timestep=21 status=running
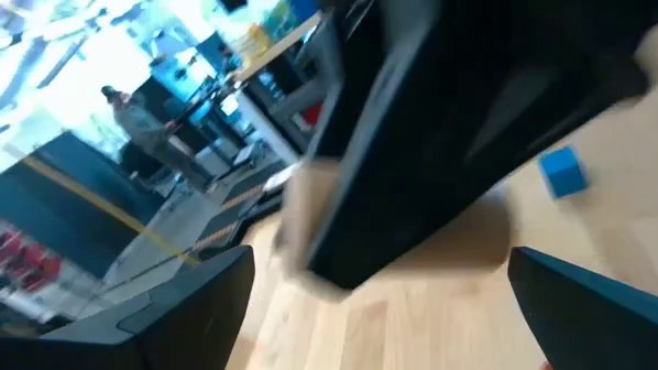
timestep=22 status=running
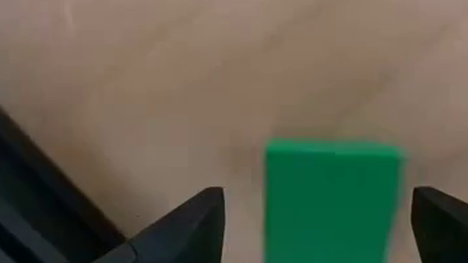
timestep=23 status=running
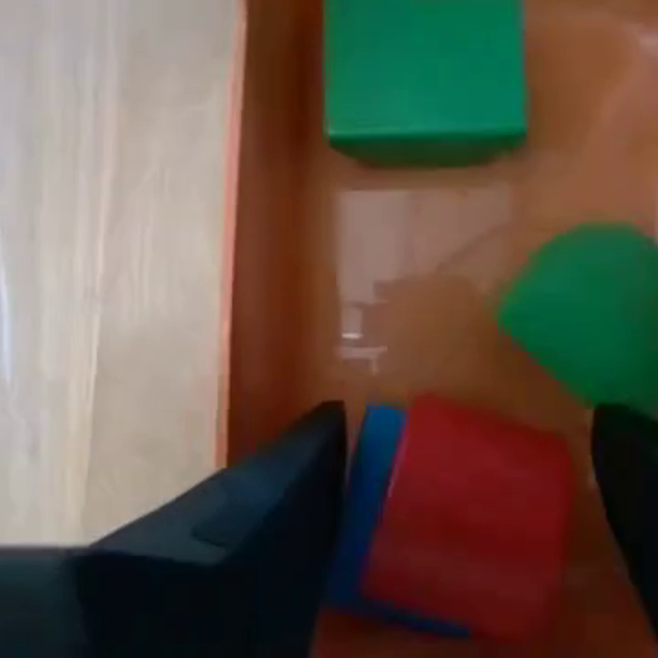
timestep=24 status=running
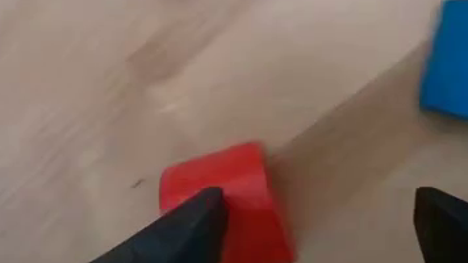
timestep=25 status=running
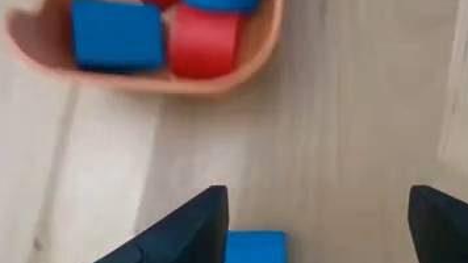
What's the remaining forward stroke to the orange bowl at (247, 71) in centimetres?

6.5cm

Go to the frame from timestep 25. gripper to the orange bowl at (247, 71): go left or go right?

left

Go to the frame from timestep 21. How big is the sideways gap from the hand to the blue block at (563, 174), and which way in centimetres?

right: 17.3cm

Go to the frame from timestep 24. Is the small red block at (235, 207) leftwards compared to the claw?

yes

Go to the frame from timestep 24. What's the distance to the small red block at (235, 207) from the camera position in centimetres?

10.8cm

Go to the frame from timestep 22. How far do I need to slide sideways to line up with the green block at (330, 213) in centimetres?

right: 0.3cm

